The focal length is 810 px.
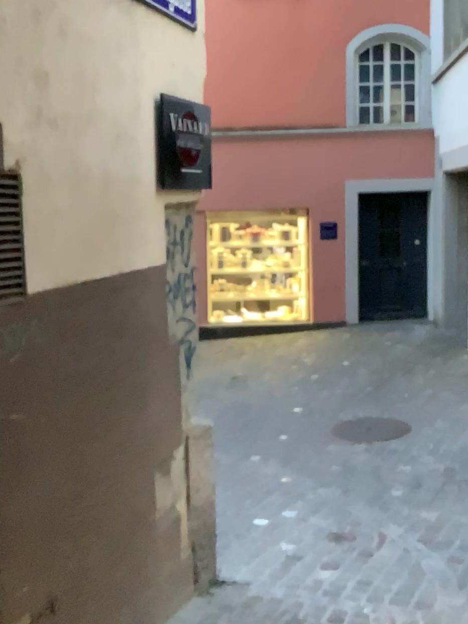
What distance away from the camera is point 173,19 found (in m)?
3.52

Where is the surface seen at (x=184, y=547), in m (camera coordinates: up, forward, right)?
(-1.10, 3.87, -0.23)

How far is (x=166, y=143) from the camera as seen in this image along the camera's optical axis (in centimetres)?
344

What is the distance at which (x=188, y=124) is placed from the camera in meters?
3.60

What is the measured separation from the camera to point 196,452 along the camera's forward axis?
13.4 feet

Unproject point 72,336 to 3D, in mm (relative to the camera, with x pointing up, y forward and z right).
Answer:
(-81, 2717, -547)

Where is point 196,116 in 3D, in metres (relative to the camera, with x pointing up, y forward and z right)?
(0.89, 3.67, -0.17)

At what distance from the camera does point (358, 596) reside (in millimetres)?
3987

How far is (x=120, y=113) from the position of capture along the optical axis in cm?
303

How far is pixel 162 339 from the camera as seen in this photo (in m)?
3.58

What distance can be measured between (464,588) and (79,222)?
8.95ft

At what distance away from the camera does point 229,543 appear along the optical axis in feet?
15.1

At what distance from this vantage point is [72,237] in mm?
2678

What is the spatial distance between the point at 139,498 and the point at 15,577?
3.10ft
